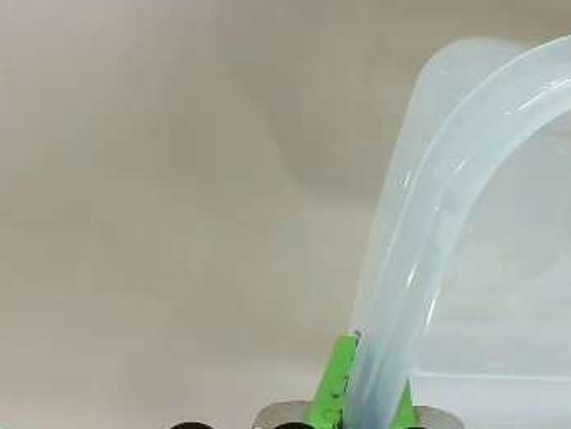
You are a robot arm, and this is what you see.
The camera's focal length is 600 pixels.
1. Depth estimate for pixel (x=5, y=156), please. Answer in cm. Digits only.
27.7
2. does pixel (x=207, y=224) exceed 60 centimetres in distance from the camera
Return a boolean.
false
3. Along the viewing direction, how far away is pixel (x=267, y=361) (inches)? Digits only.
13.5
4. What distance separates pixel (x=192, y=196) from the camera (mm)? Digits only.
294
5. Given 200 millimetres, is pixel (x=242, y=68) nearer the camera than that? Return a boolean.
false
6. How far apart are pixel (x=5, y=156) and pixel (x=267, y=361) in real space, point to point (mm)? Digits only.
184
